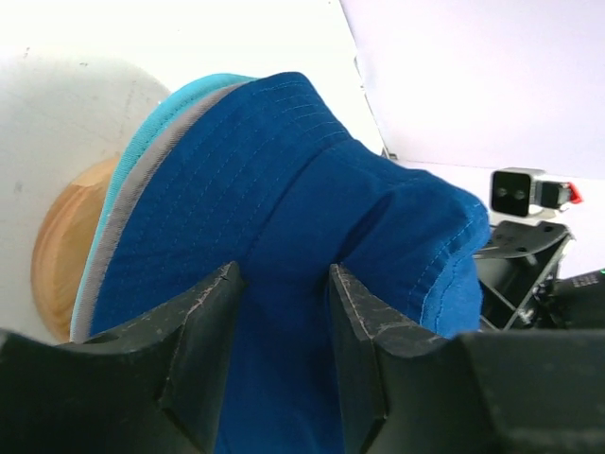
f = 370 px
How far is the surface at (325, 347) from me, looking through this camera in cm? 14.3 cm
Tell me how far into the scene the surface at (100, 340) sits, measured from the camera. Give it in cm. 7.5 cm
What distance separates the surface at (426, 64) from the camera in cm? 62.1 cm
